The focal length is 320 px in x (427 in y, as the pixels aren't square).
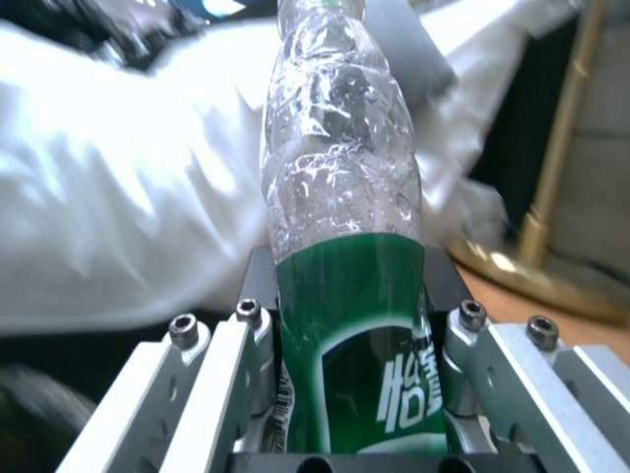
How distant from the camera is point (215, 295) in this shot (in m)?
0.28

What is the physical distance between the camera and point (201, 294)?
28.0cm

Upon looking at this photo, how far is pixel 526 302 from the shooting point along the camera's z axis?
353mm

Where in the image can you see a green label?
(348, 341)
